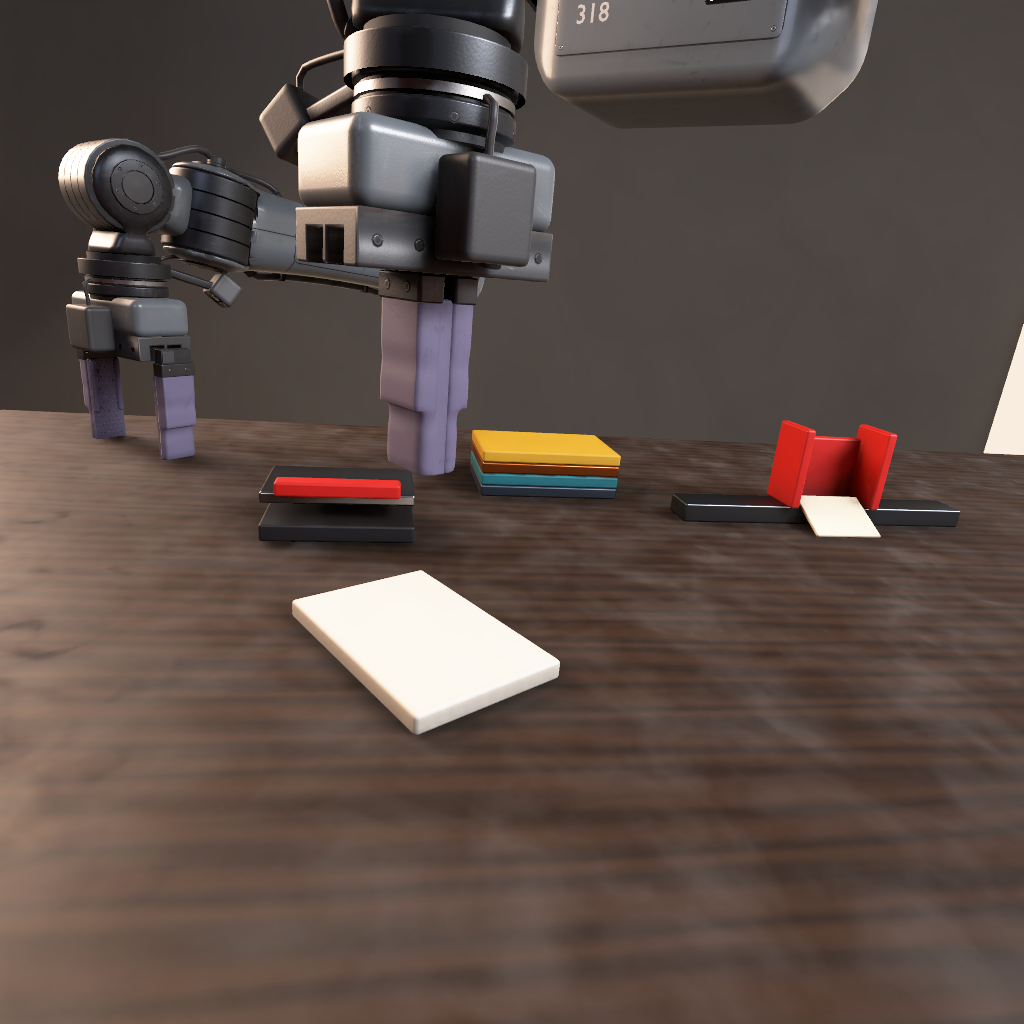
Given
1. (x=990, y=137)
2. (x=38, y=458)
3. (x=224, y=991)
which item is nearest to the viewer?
(x=224, y=991)

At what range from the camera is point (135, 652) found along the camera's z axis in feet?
1.034

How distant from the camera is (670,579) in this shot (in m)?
0.447

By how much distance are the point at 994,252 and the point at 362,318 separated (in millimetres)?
2324

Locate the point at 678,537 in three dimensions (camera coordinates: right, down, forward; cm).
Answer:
(12.7, 1.9, 52.5)

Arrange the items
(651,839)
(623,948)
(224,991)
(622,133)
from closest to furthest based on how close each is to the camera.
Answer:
(224,991), (623,948), (651,839), (622,133)

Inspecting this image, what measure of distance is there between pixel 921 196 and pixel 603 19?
91.16 inches

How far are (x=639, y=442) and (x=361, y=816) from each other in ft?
2.194

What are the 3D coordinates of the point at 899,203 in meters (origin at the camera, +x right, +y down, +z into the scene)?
(1.369, -1.090, 2.429)

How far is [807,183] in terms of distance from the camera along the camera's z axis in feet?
7.713

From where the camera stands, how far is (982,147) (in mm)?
2414

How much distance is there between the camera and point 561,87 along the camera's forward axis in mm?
713

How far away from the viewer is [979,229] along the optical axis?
2513mm

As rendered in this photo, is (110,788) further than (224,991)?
Yes

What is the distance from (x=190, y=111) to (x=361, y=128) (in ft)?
7.256

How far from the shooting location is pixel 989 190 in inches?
97.25

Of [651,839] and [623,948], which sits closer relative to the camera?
[623,948]

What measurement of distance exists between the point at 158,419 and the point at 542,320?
1893 millimetres

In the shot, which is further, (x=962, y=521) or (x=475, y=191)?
(x=962, y=521)

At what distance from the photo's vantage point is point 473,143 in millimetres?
252

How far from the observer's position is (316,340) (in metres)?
2.245

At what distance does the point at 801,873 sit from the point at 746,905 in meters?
0.027

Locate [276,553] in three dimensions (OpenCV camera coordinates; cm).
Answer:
(-14.9, 2.6, 43.4)
